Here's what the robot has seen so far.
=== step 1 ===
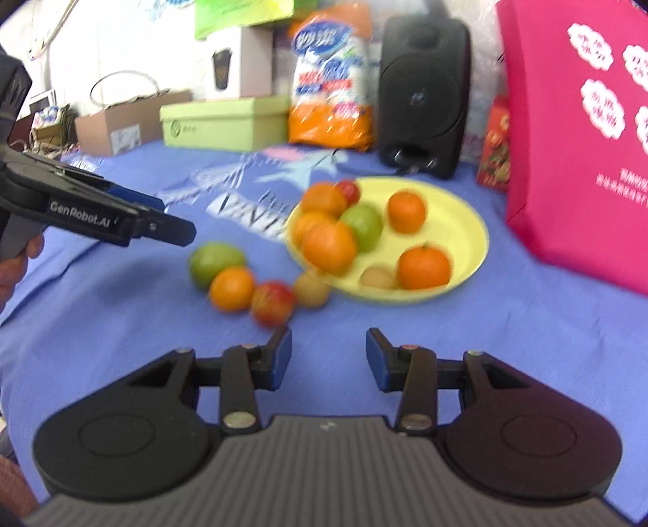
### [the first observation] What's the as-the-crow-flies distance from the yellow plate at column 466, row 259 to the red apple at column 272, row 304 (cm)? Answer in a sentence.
The vector from the yellow plate at column 466, row 259 to the red apple at column 272, row 304 has a length of 16.9 centimeters.

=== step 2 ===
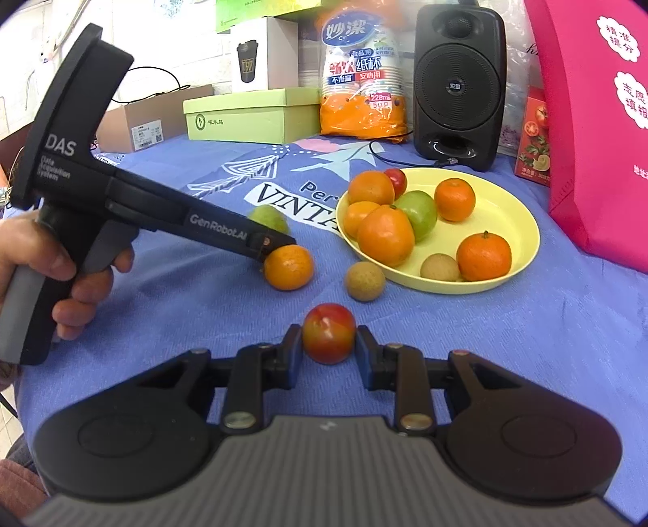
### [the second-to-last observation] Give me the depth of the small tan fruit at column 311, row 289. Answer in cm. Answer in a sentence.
The range from the camera to the small tan fruit at column 311, row 289 is 20.0 centimeters.

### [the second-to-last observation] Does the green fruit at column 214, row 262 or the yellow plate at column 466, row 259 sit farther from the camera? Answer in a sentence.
Checking the green fruit at column 214, row 262 against the yellow plate at column 466, row 259, the farther from the camera turns out to be the yellow plate.

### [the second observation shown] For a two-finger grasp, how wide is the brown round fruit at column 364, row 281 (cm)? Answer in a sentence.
The estimated width of the brown round fruit at column 364, row 281 is 2.7 centimeters.

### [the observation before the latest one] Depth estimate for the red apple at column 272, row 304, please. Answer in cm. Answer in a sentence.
Measured from the camera, the red apple at column 272, row 304 is 18.5 centimeters away.

